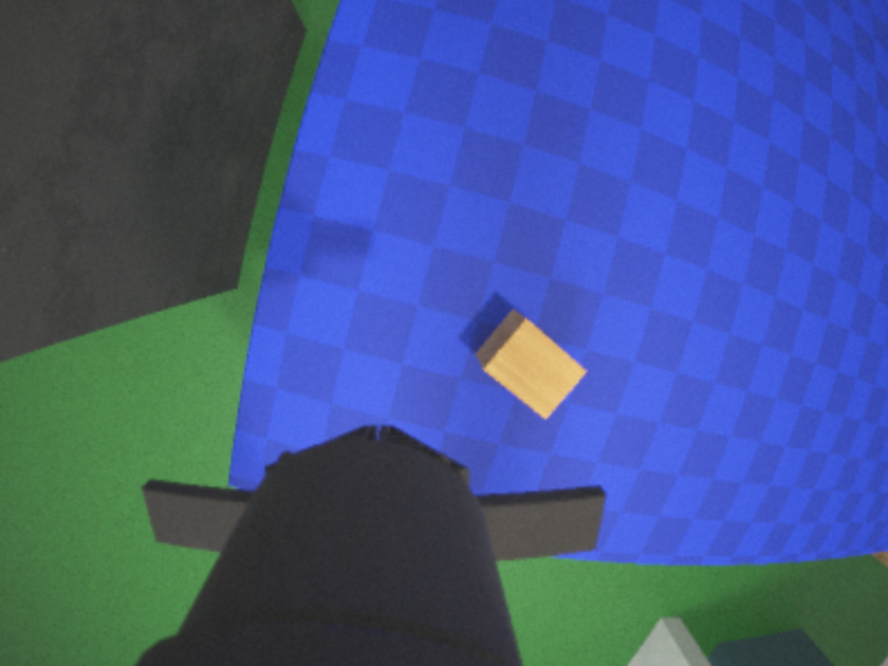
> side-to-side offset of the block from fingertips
8.5cm to the right
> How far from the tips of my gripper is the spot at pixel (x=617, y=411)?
roughly 23.5cm
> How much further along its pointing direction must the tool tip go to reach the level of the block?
roughly 11.6cm
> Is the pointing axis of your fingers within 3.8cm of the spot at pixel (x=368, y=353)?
yes
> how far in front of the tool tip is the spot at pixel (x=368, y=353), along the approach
roughly 15.7cm
